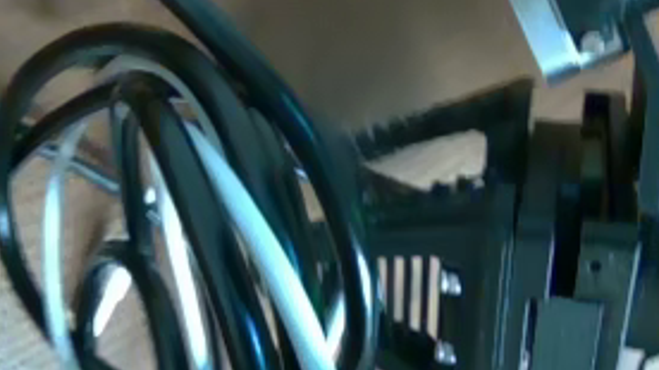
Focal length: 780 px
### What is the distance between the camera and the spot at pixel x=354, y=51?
About 300 millimetres

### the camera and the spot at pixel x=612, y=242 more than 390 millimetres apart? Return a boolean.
False

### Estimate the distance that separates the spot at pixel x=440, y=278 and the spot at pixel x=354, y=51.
About 135 millimetres

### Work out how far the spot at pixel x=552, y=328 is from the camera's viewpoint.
About 184 millimetres

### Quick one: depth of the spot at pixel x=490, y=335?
About 182 millimetres

